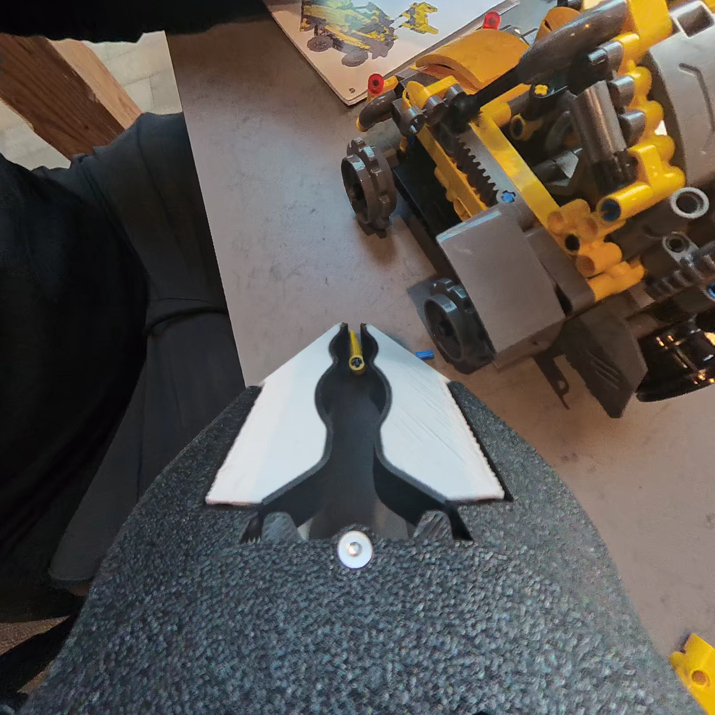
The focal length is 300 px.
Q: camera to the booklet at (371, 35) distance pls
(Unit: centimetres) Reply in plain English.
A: The camera is separated from the booklet at (371, 35) by 18.9 centimeters.
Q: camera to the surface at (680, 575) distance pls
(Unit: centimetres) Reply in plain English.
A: The camera is separated from the surface at (680, 575) by 12.1 centimeters.
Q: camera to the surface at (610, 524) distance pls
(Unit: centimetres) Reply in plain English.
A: The camera is separated from the surface at (610, 524) by 12.7 centimeters.
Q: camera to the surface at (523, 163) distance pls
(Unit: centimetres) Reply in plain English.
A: The camera is separated from the surface at (523, 163) by 10.2 centimeters.
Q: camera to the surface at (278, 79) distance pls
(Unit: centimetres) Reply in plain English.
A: The camera is separated from the surface at (278, 79) by 19.2 centimeters.
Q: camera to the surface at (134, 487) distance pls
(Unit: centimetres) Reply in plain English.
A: The camera is separated from the surface at (134, 487) by 23.7 centimeters.
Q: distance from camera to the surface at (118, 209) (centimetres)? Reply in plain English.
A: The distance between the lens and the surface at (118, 209) is 30.5 centimeters.
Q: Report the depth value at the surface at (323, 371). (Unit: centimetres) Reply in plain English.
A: From the lens, the surface at (323, 371) is about 10.1 centimeters away.
